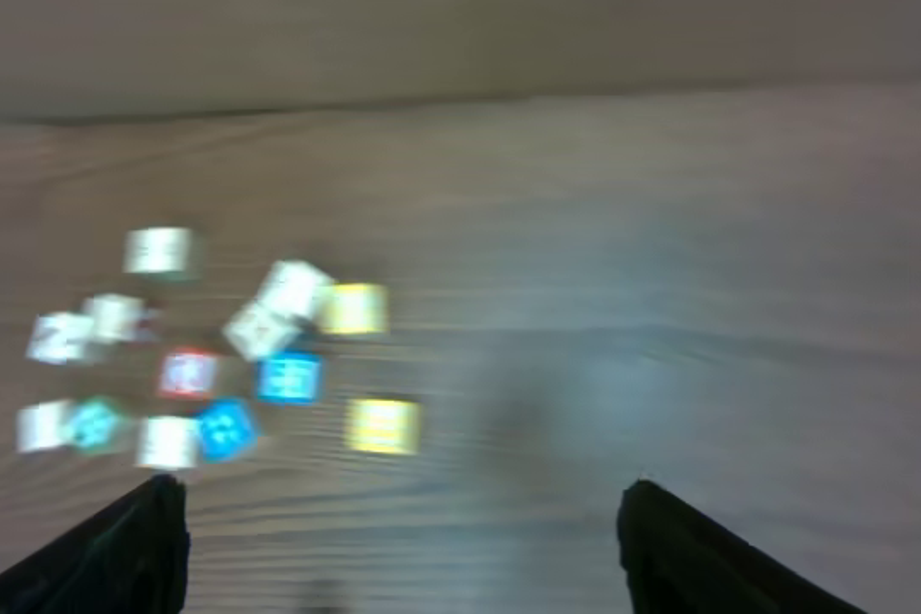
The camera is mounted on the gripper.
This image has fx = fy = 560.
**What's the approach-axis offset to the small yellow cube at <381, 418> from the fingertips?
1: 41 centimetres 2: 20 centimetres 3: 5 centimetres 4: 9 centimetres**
2

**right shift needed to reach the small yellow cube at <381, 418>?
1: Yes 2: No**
2

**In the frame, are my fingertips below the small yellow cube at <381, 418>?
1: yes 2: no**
1

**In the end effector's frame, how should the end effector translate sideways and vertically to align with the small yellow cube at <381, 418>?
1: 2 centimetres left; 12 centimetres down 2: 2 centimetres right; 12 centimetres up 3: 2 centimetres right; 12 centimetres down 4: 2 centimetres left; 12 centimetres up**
1

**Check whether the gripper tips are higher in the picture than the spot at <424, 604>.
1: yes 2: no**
1

